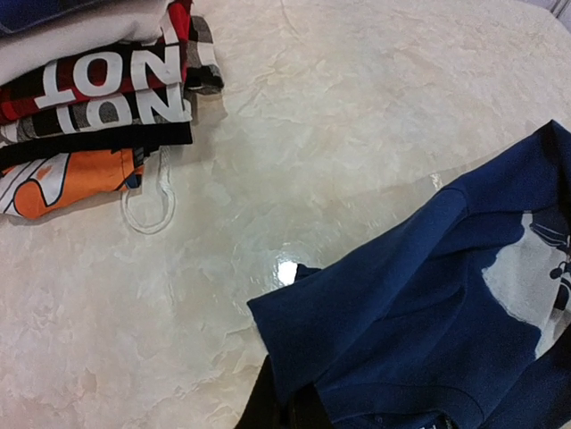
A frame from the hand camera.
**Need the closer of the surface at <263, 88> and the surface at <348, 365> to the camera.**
surface at <348, 365>

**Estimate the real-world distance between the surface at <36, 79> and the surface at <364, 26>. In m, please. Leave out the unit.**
0.348

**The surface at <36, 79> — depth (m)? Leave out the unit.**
0.138

